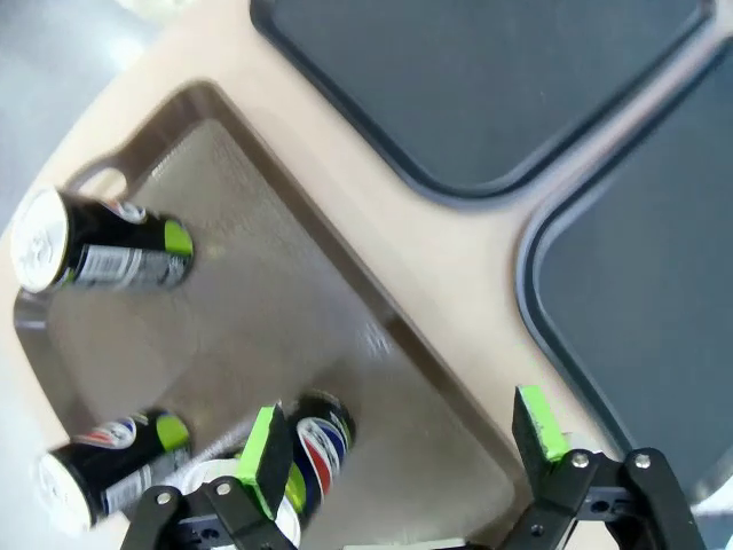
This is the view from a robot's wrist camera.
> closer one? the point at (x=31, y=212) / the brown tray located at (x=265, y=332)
The point at (x=31, y=212)
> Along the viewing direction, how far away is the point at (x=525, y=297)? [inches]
9.1 inches
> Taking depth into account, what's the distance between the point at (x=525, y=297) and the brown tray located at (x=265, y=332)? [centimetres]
16.2 centimetres
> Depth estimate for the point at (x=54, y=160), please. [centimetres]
28.4 centimetres
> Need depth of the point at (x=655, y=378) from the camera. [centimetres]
22.4 centimetres
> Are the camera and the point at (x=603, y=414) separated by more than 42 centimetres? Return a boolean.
False
